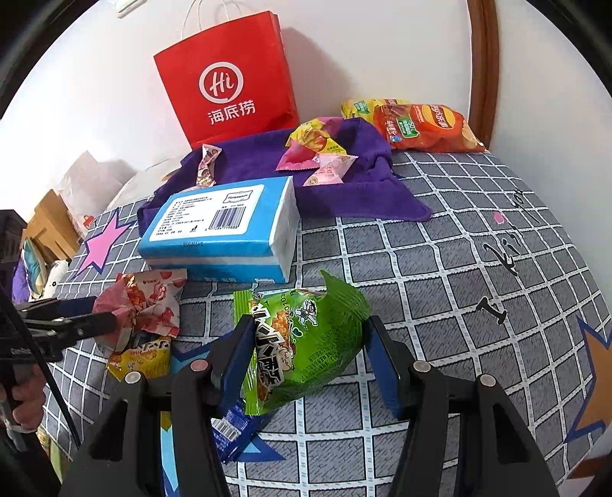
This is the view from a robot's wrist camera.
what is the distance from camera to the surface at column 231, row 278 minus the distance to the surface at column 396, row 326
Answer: Roughly 4.4 centimetres farther from the camera.
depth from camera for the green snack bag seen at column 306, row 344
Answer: Looks like 10.3 centimetres.
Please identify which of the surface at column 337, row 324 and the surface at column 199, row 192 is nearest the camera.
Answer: That would be the surface at column 337, row 324.
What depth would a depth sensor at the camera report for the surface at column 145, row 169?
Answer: Close to 51.8 centimetres.
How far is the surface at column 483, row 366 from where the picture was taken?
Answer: It's about 12.5 centimetres away.
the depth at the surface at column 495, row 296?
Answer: Somewhere near 15.8 centimetres.
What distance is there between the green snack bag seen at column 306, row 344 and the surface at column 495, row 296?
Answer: Estimated: 17.3 centimetres.
